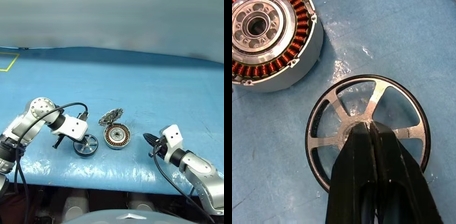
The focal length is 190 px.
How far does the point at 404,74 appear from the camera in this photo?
140 millimetres

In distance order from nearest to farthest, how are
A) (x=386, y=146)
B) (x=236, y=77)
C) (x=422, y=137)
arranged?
(x=386, y=146) < (x=422, y=137) < (x=236, y=77)

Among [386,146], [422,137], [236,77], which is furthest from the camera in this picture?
[236,77]

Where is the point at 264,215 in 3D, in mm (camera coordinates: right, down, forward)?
(-59, 78, 138)

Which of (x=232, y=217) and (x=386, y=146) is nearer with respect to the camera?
(x=386, y=146)

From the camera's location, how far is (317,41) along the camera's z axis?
0.439 ft

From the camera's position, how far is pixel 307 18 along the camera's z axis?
135 mm

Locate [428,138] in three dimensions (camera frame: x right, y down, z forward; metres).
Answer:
(0.054, 0.017, 0.115)

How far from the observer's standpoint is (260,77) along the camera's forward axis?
0.437 ft

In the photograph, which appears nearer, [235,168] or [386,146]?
[386,146]

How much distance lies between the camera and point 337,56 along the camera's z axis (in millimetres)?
152

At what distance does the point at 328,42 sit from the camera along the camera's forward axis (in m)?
0.155

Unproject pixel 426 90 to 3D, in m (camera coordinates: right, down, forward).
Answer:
(0.062, -0.016, 0.137)

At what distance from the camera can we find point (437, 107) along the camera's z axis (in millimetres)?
133

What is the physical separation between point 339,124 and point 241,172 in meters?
0.087

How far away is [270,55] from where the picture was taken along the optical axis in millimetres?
131

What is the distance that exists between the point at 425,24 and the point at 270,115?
14.6cm

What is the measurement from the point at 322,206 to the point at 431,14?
0.566 feet

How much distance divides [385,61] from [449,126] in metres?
0.068

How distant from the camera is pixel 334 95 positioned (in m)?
0.129

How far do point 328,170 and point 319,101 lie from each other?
5.1 cm

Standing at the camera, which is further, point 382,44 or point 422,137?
point 382,44

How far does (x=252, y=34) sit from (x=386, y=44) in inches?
4.02
